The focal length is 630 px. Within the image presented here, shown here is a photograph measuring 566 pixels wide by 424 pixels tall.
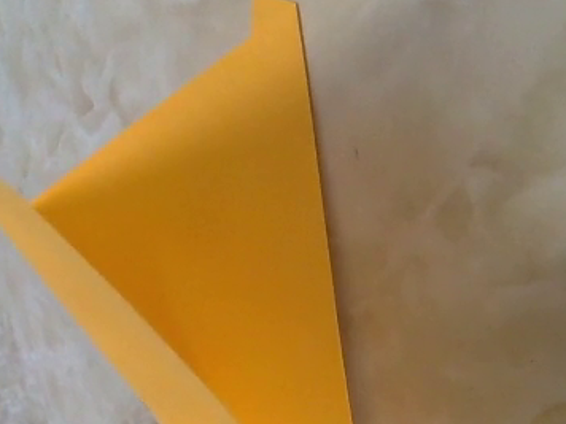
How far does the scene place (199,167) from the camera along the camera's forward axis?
6.20 inches

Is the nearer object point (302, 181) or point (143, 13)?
point (302, 181)

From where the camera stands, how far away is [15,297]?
0.337 m

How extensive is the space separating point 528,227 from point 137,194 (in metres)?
0.111

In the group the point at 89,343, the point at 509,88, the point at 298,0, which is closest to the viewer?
the point at 509,88

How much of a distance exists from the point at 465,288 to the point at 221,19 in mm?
79

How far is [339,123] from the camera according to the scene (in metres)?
0.126

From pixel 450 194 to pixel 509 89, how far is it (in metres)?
0.020

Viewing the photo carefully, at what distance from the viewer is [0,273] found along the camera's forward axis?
344mm

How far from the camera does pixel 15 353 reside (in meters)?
0.378

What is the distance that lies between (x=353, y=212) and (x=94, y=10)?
104mm

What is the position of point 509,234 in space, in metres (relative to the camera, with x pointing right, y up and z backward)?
(0.037, -0.004, -0.105)

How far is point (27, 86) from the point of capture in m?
0.235

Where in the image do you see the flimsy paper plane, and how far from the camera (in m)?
(215, 245), 0.159 m

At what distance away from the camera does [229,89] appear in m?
0.145

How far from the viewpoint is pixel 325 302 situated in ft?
0.462

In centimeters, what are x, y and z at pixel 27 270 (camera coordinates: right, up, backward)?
(-12.8, -2.9, -30.5)

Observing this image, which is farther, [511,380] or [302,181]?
[302,181]
